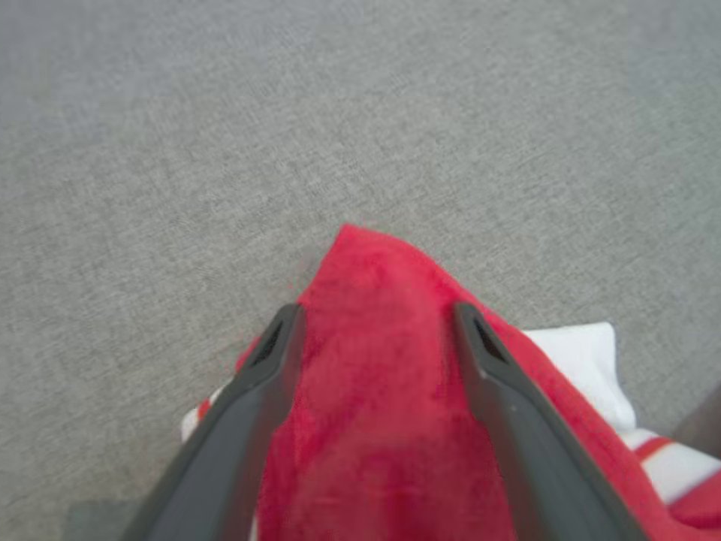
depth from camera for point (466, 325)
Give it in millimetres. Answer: about 91mm
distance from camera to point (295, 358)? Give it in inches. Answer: about 3.5in
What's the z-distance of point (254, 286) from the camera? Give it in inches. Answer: about 4.7in
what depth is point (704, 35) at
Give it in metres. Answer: about 0.166m
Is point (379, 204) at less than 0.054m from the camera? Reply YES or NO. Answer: NO
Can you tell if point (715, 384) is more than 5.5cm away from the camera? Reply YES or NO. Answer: YES
